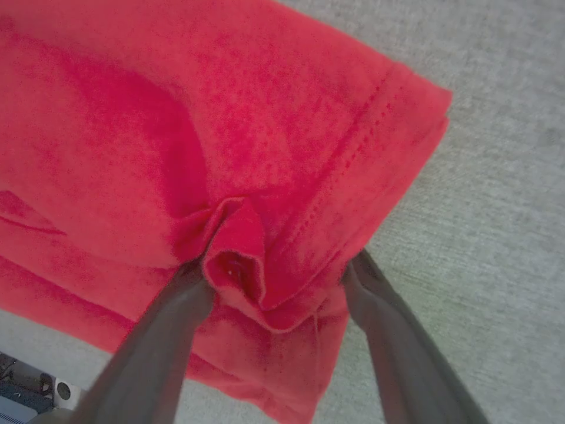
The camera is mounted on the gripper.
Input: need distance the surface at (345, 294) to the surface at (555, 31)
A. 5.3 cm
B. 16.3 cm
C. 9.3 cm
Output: C. 9.3 cm
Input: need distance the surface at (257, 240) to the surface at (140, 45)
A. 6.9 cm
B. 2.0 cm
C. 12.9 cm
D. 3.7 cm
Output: A. 6.9 cm
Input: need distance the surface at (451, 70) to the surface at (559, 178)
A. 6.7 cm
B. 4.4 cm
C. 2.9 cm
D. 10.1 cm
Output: B. 4.4 cm
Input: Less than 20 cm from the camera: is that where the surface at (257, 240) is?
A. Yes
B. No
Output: A. Yes
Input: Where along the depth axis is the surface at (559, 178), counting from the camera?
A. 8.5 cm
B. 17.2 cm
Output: A. 8.5 cm
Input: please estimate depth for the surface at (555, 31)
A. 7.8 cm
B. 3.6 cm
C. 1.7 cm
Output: A. 7.8 cm
